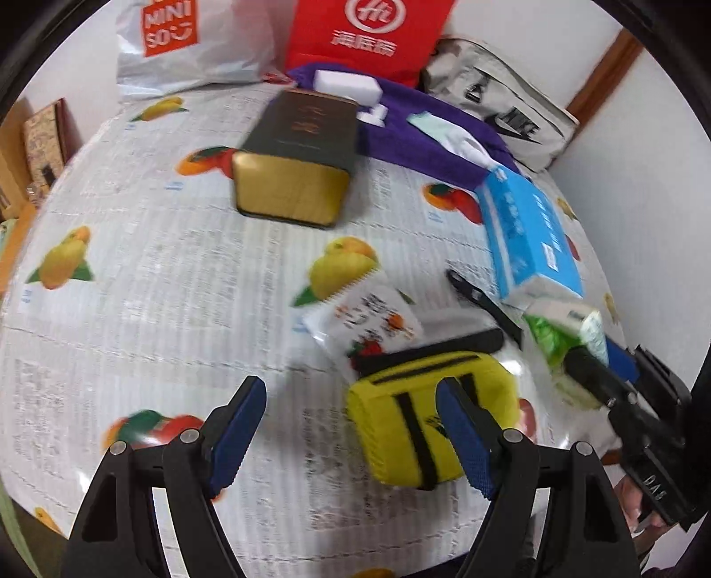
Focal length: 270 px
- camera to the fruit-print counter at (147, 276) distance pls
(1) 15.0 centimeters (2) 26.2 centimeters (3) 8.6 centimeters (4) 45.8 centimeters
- 1
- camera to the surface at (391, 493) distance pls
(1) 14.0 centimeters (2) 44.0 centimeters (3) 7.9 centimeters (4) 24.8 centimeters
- 1
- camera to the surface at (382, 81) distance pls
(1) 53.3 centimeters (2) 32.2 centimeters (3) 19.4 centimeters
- 2
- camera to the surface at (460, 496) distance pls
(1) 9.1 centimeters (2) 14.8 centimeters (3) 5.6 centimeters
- 2
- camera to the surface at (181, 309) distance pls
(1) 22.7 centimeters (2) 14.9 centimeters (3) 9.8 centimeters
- 2
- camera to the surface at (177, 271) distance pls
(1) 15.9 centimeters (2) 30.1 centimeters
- 1
